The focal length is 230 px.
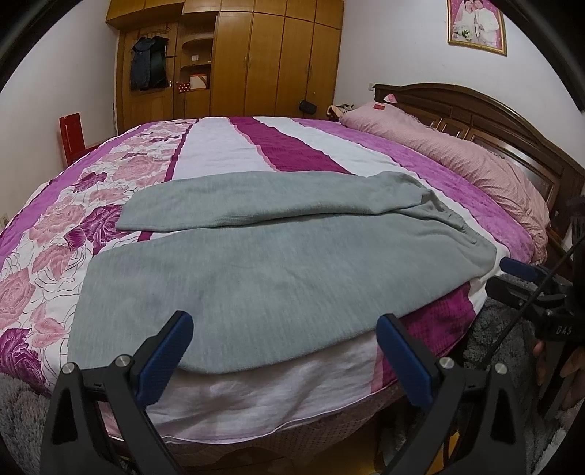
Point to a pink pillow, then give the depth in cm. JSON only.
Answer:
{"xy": [457, 161], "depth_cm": 76.2}

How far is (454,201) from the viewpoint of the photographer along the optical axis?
482 mm

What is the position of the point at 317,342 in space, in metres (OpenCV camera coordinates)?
(0.026, 0.069, 0.155)

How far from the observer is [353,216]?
1.008 feet

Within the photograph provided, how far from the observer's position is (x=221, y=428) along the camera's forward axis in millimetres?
118

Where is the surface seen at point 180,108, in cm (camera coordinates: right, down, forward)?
(-138.5, -190.6, 236.8)

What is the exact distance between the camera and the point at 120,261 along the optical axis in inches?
7.53

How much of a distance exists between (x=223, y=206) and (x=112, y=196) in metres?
0.214

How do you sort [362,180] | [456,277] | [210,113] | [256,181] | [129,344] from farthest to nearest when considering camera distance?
1. [210,113]
2. [362,180]
3. [256,181]
4. [456,277]
5. [129,344]

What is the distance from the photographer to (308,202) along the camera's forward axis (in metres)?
0.306

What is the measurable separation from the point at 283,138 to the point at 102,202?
25.10 inches

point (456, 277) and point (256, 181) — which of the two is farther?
point (256, 181)

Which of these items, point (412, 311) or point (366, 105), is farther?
point (366, 105)

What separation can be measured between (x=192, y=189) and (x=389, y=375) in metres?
0.360

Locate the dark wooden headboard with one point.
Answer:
[512, 121]

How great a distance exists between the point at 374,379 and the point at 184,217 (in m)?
0.276

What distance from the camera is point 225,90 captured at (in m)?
2.168

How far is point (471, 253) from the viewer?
27.6 centimetres

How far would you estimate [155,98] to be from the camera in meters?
2.269

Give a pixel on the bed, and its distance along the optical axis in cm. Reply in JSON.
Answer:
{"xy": [227, 154], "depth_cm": 50.5}
